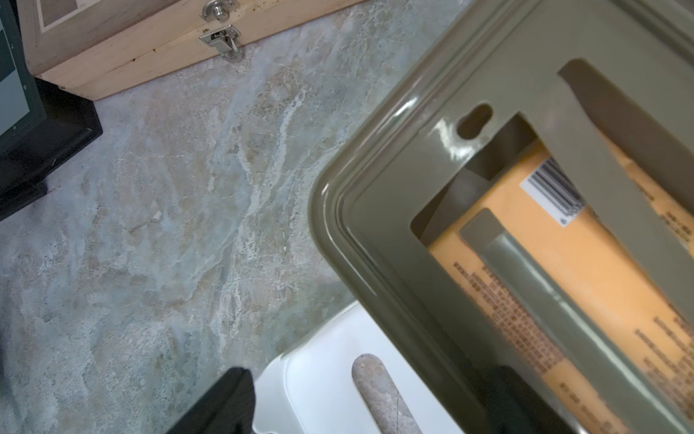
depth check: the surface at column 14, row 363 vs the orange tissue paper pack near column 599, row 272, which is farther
The surface at column 14, row 363, by depth.
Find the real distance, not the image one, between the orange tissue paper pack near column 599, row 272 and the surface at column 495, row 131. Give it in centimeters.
approx 4.7 cm
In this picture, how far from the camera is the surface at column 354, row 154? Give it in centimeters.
It's roughly 9.4 cm from the lens.
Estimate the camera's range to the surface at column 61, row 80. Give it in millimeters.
232 mm or so.
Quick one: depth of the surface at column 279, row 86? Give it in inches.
It's 8.7 in away.
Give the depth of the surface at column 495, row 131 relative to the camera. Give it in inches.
The surface at column 495, row 131 sits about 3.4 in away.
